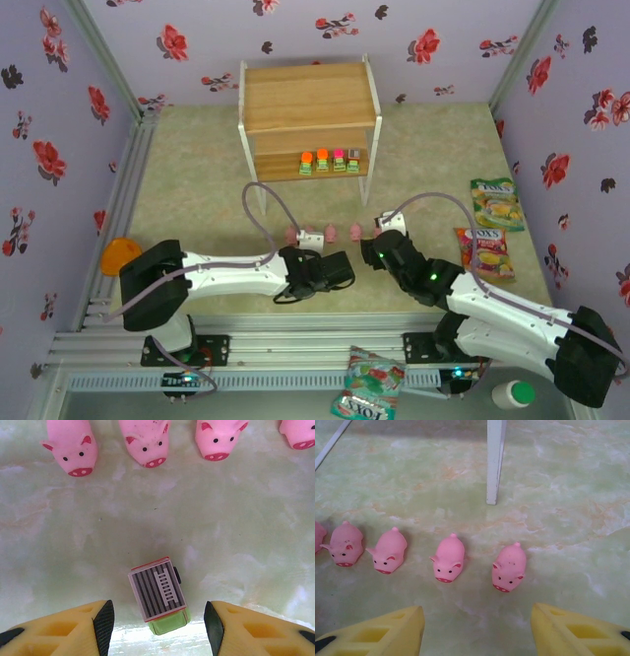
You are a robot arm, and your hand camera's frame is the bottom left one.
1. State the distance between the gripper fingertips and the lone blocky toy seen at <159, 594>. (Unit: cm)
1.4 centimetres
